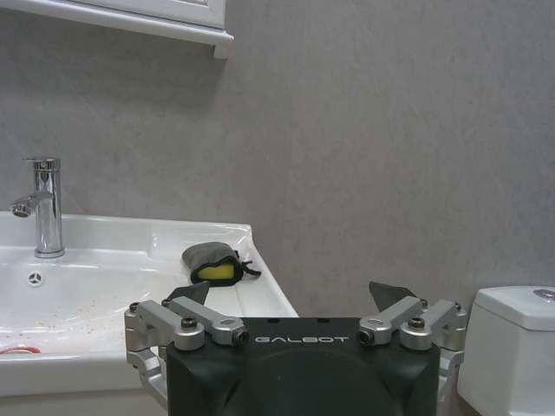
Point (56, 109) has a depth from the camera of 67.6 cm.
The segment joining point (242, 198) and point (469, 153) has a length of 62.6 cm.
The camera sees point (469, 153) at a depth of 90.6 cm.
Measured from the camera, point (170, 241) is 73.1 cm away.
